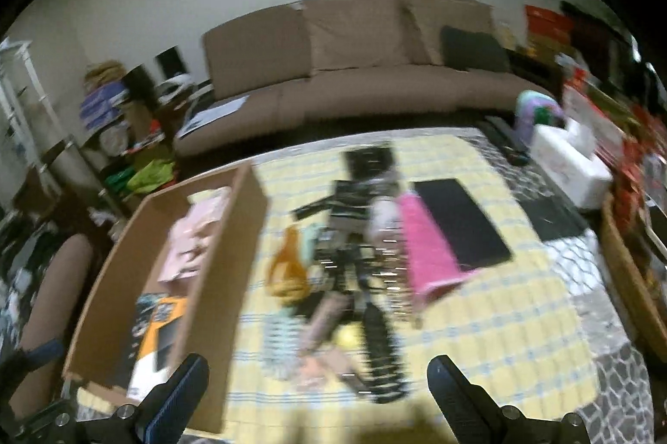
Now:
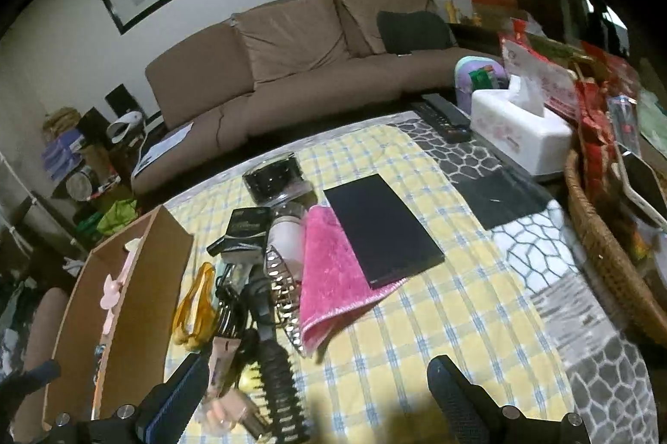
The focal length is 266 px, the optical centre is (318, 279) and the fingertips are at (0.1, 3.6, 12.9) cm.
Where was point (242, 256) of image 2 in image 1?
[347, 223]
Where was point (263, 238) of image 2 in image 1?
[364, 211]
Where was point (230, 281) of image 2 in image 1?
[334, 244]
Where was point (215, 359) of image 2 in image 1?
[323, 313]
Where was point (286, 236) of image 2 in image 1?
[393, 213]
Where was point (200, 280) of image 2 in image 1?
[290, 239]
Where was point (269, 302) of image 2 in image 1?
[368, 269]
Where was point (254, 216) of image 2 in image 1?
[357, 190]
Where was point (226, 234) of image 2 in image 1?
[331, 200]
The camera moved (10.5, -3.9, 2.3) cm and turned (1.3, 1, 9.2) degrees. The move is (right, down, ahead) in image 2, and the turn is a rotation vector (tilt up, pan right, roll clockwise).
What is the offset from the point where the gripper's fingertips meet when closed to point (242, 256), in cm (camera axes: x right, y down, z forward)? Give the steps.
Match in image 1: (347, 223)
Lens distortion: small
Corrected for the turn = (347, 223) rotated by (-1.3, -1, -9.2) degrees = (333, 226)
Shift in x = 333 - 242 = 91 px
Pixels from centre = 333 - 318 = 15 px
Depth = (focal length * move right - pixels from centre * move ahead) / shift = (266 * 10.5 - 15 * 2.3) / 91 = (2793 - 34.5) / 91 = 2758.5 / 91 = 30.3 cm
Right of the camera ≈ -8.9 cm
Down from the camera ≈ -2.7 cm
From the fingertips = (right, down, depth) - fingertips = (-8.9, -2.7, 30.3) - (0.1, 3.6, 12.9) = (-9.0, -6.3, 17.4) cm
Is that point where the fingertips would close? no
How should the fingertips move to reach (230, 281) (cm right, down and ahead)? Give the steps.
Match in image 1: (334, 244)
Lens distortion: small
Corrected for the turn = (334, 244) rotated by (-1.3, -1, -9.2) degrees = (324, 248)
Shift in x = 324 - 230 = 94 px
Pixels from centre = 324 - 318 = 6 px
Depth = (focal length * move right - pixels from centre * move ahead) / shift = (266 * 10.5 - 6 * 2.3) / 94 = (2793 - 13.8) / 94 = 2779.2 / 94 = 29.6 cm
Right of the camera ≈ -10.1 cm
Down from the camera ≈ 0.2 cm
From the fingertips = (right, down, depth) - fingertips = (-10.1, 0.2, 29.6) - (0.1, 3.6, 12.9) = (-10.2, -3.4, 16.7) cm
Is that point where the fingertips would close? no
